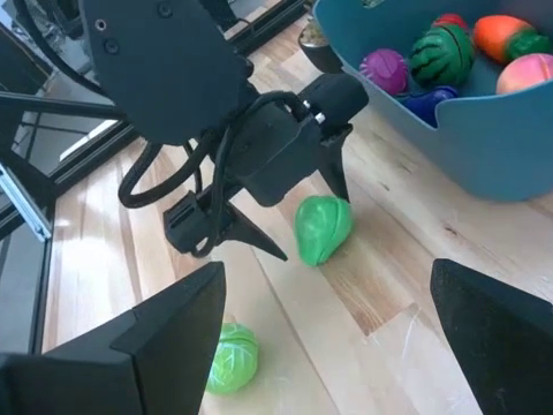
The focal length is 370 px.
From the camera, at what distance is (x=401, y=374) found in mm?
240

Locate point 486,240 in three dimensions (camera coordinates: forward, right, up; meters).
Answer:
(0.266, 0.154, -0.024)

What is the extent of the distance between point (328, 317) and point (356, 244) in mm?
67

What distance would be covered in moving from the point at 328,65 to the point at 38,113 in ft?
1.615

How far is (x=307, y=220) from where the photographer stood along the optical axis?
1.035 feet

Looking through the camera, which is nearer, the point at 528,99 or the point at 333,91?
the point at 528,99

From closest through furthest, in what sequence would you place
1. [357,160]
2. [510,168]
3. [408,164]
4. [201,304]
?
[201,304], [510,168], [408,164], [357,160]

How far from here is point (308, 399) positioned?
0.260m

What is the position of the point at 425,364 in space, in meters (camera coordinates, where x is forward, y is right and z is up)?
(0.237, 0.097, -0.102)

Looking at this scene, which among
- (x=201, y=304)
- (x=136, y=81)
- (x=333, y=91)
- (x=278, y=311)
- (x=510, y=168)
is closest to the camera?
(x=201, y=304)

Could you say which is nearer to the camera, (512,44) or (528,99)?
(528,99)

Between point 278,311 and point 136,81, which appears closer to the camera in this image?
point 136,81

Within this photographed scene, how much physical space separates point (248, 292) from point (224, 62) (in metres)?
0.219

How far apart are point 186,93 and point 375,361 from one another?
208mm

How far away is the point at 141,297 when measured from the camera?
0.412 m

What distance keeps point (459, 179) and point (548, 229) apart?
7.0 centimetres

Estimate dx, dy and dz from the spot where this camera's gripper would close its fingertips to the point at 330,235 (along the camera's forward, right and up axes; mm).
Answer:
(196, 28, -4)

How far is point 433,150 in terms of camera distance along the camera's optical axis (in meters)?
0.276

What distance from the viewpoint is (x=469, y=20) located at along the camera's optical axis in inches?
15.24

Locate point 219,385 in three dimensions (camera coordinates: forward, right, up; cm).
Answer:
(26.6, -4.0, -12.6)

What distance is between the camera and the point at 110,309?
1.396 ft

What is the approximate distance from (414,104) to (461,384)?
0.236 m

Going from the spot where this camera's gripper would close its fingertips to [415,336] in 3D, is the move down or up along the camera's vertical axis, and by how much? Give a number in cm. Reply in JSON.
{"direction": "down", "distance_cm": 6.9}

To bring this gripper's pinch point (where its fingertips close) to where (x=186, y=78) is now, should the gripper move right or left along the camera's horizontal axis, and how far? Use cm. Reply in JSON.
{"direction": "left", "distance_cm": 5.9}

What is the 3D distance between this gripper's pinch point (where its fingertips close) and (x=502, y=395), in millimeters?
50

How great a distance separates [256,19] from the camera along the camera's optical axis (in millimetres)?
714

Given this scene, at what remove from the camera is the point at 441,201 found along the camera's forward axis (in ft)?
0.997
